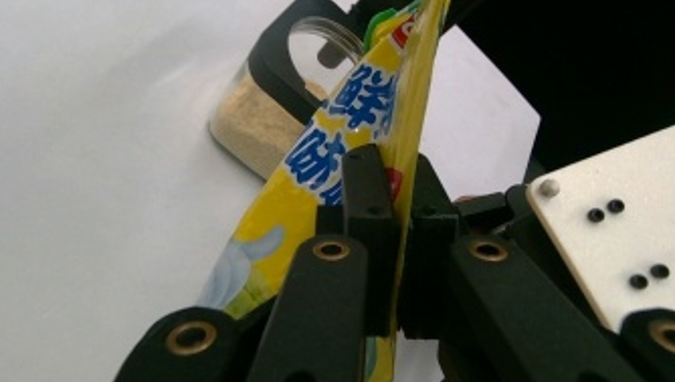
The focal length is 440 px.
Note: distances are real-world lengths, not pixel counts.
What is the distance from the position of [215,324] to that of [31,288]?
174 mm

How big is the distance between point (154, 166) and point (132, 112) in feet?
0.113

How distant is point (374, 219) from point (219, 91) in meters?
0.222

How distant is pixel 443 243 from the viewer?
0.271 feet

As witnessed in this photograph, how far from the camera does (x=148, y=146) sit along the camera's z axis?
23.9 cm

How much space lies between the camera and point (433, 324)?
0.287 ft

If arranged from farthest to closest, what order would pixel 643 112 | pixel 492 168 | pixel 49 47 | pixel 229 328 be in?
pixel 643 112
pixel 492 168
pixel 49 47
pixel 229 328

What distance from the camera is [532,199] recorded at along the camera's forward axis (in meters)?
0.139

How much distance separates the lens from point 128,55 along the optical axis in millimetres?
252

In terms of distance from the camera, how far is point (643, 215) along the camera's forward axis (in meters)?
0.134

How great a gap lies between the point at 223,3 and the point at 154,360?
30.0 cm

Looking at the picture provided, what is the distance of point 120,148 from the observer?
23.1 centimetres

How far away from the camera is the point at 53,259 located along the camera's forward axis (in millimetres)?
197

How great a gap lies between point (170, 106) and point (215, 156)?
0.039m

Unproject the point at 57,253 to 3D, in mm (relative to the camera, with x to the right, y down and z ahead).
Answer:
(-128, 29, 199)

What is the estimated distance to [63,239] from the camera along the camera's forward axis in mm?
202

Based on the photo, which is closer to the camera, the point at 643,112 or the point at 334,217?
the point at 334,217

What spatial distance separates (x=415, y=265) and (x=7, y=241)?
192mm

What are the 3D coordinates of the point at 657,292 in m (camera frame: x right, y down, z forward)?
(0.094, 0.030, 0.129)

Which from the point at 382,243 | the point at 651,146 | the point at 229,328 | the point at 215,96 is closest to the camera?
the point at 229,328

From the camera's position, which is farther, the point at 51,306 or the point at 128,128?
the point at 128,128

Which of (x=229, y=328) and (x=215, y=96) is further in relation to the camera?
(x=215, y=96)

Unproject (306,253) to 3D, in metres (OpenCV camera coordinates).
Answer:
(-0.005, 0.010, 0.074)
